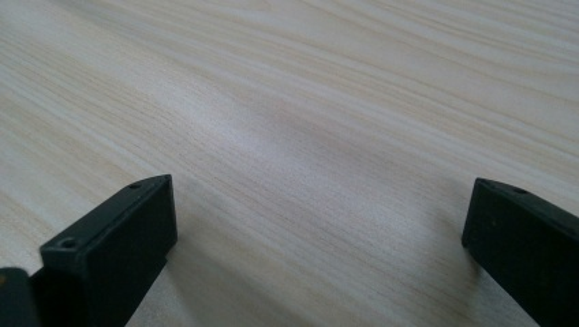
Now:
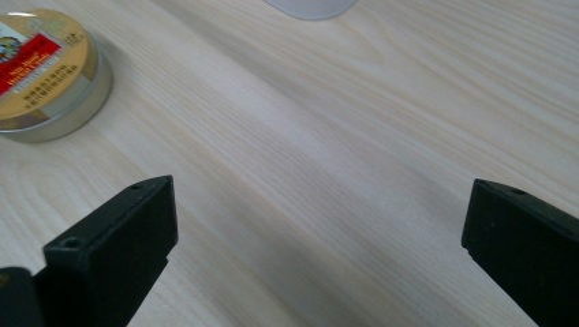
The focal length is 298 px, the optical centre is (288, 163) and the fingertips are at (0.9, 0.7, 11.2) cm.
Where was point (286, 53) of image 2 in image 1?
[157, 11]
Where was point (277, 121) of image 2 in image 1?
[145, 82]
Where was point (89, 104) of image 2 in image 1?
out of view
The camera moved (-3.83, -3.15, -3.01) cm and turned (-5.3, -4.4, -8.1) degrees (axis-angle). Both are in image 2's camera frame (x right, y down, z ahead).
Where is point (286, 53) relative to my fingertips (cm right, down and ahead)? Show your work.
In image 1: (157, 11)
Lens distortion: small
With the camera's turn undone = (157, 11) rotated by (5.3, 4.4, 8.1) degrees = (202, -37)
Shift in y = -37 - 53 = -90 px
Pixels from centre = -37 - 163 = -200 px
Depth = (focal length · move down - pixels from centre · move ahead) / shift = (298 · (-3.15) - (-200) · (-3.01)) / (-90) = (-938.7 - 602) / (-90) = -1540.7 / (-90) = 17.1 cm
Right of the camera = (x - centre x) · depth / focal length = (286 - 288) · 17.1 / 298 = -0.1 cm
Down from the camera = (y - centre y) · depth / focal length = (53 - 163) · 17.1 / 298 = -6.3 cm
Offset = (right, down, depth) - fingertips = (-0.1, -6.3, 17.1) - (0.9, 0.7, 11.2) = (-1.0, -7.0, 5.9) cm
Would the fingertips close on that exact spot? no
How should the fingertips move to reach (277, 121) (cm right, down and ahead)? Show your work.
In image 1: (145, 82)
Lens distortion: small
With the camera's turn undone = (145, 82) rotated by (5.3, 4.4, 8.1) degrees = (183, 37)
Shift in x = 183 - 277 = -94 px
Pixels from centre = 183 - 288 = -105 px
Depth = (focal length · move right - pixels from centre · move ahead) / shift = (298 · (-3.83) - (-105) · (-3.01)) / (-94) = (-1141.34 - 316.05) / (-94) = -1457.39 / (-94) = 15.5 cm
Right of the camera = (x - centre x) · depth / focal length = (277 - 288) · 15.5 / 298 = -0.6 cm
Down from the camera = (y - centre y) · depth / focal length = (121 - 163) · 15.5 / 298 = -2.2 cm
Offset = (right, down, depth) - fingertips = (-0.6, -2.2, 15.5) - (0.9, 0.7, 11.2) = (-1.5, -2.9, 4.3) cm
Would the fingertips close on that exact spot? no
